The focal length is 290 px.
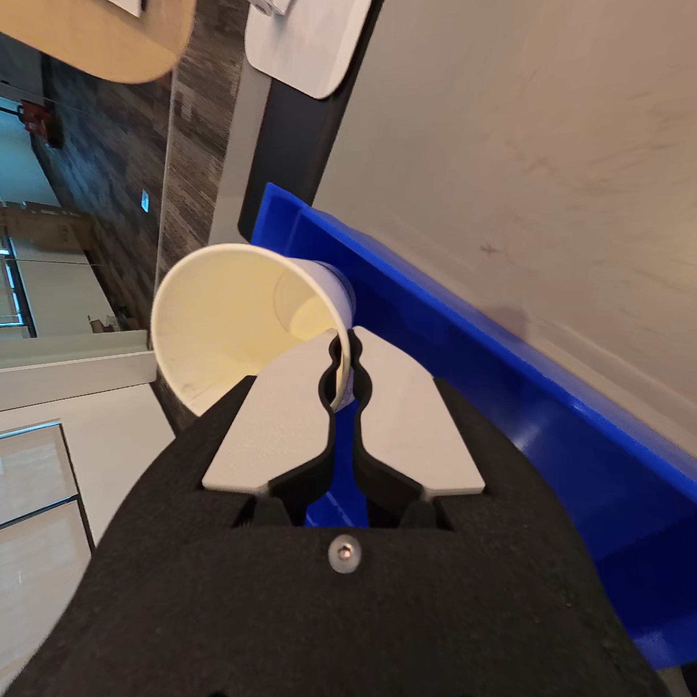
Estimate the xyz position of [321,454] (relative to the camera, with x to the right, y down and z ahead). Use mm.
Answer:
(-7, 26, 70)

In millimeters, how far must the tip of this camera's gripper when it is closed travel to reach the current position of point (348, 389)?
46

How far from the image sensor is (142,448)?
2514 mm

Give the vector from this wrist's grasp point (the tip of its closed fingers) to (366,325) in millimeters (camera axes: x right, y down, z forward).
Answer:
(17, -13, 124)

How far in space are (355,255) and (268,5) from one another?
235 millimetres

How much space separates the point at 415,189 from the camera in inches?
8.78

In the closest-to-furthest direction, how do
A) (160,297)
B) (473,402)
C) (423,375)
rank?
1. (423,375)
2. (160,297)
3. (473,402)

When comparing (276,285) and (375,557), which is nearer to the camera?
(375,557)

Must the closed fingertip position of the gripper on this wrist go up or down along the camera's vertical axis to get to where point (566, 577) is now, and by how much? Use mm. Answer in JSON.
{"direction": "down", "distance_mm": 47}

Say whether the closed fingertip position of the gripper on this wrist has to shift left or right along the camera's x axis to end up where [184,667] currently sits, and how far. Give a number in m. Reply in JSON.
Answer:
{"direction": "left", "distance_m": 0.020}

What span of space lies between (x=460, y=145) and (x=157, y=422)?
3.270m

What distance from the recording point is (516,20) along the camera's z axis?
0.558 feet

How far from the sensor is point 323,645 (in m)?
0.040

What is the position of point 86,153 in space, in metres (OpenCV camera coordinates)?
(-3.245, -2.414, 3.618)

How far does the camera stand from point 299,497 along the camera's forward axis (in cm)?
7.0

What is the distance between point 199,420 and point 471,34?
0.271m

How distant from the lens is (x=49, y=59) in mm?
3978

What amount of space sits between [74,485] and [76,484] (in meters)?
0.014

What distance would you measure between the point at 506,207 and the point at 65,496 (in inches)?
120.88

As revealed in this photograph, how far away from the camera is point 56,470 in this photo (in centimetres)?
218.6

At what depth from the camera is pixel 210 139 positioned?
1737 mm

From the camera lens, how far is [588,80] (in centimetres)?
15.5

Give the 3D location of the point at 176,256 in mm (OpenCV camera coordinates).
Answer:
(-1350, -723, 2296)

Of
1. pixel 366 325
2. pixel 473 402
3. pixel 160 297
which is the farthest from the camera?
pixel 366 325

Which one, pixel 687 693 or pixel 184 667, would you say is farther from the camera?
pixel 687 693

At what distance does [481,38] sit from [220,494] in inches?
10.93

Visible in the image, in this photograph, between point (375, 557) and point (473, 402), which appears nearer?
point (375, 557)
